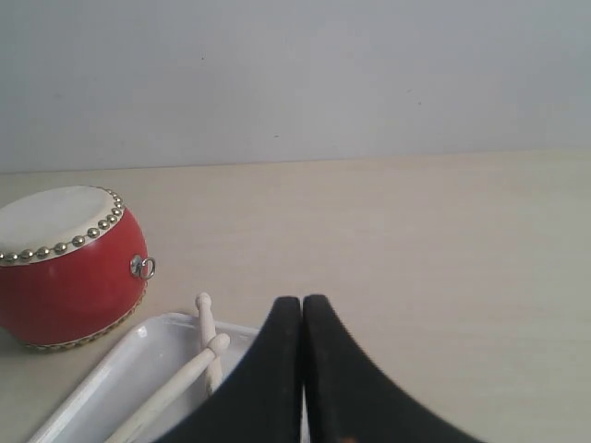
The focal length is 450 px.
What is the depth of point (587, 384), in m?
0.315
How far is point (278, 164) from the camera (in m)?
0.686
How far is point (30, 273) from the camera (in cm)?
33.9
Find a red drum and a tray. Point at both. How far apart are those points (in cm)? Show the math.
Red drum: pixel (77, 267), depth ≈ 35.1 cm
Tray: pixel (154, 350), depth ≈ 37.4 cm
Gap in the image plane ≈ 8.8 cm
Depth gap = 37.4 − 35.1 = 2.3 cm
Total distance = √(gap in the image plane² + depth gap²) = √(8.8² + 2.3²) = 9.1 cm
